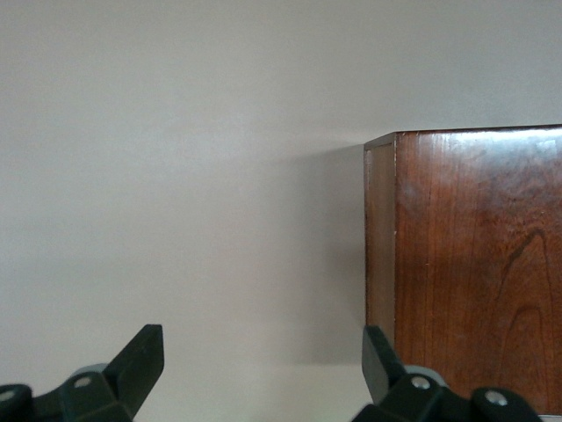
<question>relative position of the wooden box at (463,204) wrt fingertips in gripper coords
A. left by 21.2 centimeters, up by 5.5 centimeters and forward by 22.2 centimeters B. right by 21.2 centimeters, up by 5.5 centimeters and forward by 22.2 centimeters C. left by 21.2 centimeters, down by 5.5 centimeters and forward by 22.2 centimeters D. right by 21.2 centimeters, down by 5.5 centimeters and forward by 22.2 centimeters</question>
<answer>B</answer>
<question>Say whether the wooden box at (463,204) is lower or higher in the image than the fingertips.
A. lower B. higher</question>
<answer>B</answer>
